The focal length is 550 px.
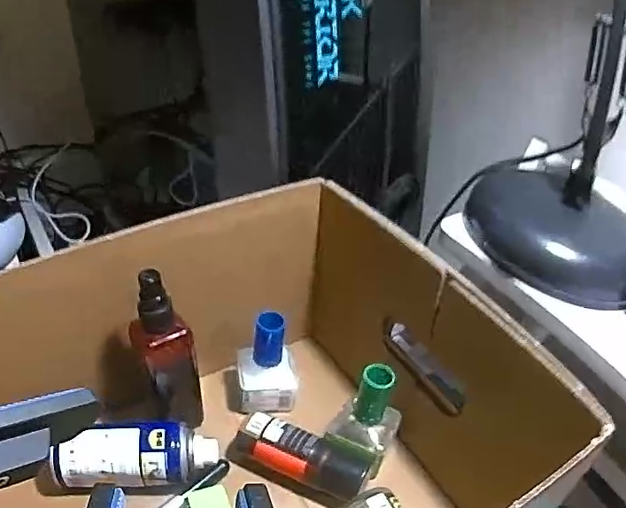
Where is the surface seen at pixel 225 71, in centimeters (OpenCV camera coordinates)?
(-6.1, -14.5, 41.0)

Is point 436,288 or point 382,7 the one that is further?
point 382,7

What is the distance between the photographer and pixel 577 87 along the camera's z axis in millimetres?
427

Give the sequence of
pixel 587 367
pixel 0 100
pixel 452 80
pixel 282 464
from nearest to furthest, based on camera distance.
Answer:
pixel 587 367
pixel 282 464
pixel 452 80
pixel 0 100

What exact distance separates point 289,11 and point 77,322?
26.6cm

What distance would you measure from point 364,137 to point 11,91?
2.074ft

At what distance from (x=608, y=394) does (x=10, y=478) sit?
322 millimetres

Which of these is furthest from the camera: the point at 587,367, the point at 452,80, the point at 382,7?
the point at 452,80

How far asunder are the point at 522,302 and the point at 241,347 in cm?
23.0

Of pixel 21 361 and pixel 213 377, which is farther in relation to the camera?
pixel 213 377

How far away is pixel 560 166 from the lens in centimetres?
41.7

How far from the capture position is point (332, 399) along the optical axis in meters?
0.431

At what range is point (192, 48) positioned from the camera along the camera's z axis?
438 mm

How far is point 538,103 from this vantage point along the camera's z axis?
0.466 meters

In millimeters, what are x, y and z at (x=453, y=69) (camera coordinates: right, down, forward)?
(146, -186, 515)

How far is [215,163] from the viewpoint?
0.470 meters

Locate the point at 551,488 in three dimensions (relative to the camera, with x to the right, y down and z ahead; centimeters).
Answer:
(11.2, 9.5, 21.2)

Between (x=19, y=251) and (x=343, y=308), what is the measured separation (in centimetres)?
43.1

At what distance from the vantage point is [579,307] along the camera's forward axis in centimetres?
32.9

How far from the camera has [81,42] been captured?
68.8 cm

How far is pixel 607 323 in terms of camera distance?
1.045ft

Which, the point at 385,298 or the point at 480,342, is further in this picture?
the point at 385,298

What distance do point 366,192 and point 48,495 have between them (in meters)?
0.353
